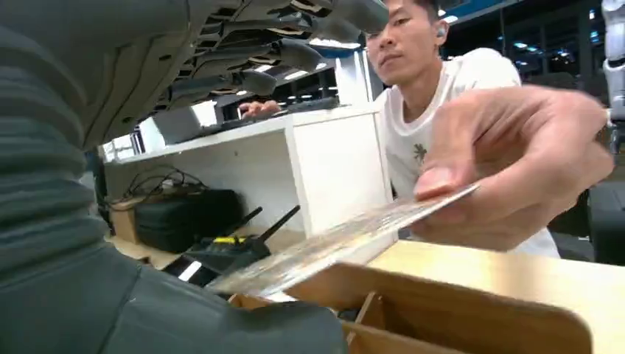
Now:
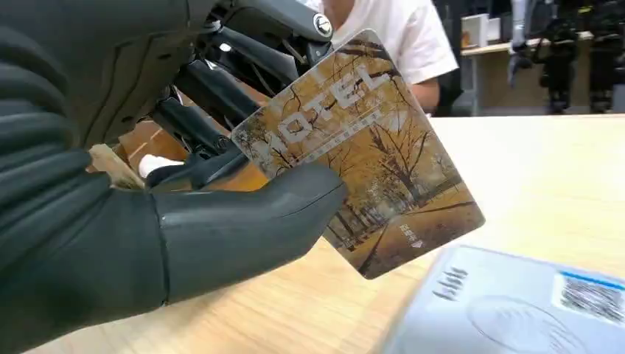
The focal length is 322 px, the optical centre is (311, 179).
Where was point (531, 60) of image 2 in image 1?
out of view
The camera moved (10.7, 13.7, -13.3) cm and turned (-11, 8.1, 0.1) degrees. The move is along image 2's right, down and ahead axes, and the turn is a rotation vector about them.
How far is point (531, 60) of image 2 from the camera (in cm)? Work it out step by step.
Same point in image 1: out of view, so can't triangulate
Estimated depth ≈ 177.5 cm
